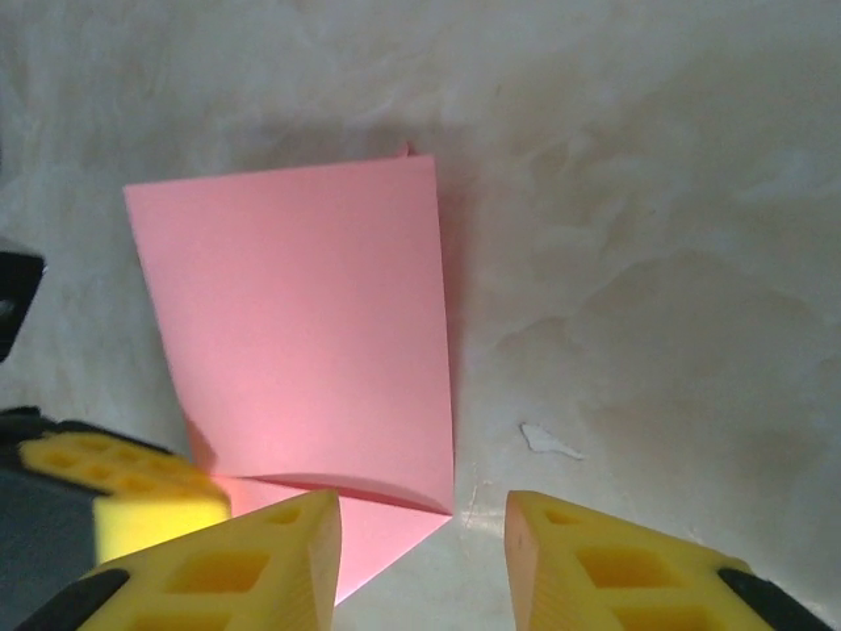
<question>side-to-side offset of the pink paper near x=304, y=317 from fingertips
[cm] Reply in plain English.</question>
<answer>Should be 3.5 cm to the left.</answer>
<question>If the jaws kept going straight ahead, would they pass within 5 cm of the tiny white scrap? Reply YES or NO.</question>
<answer>YES.</answer>
<question>By how much should the gripper move forward to bring its tips level with the tiny white scrap (cm)? Reply in plain English.</question>
<answer>3.3 cm forward.</answer>
<question>What is the remaining forward travel for the fingers to reach the pink paper (cm)? Reply in plain English.</question>
<answer>Something like 7.0 cm.</answer>
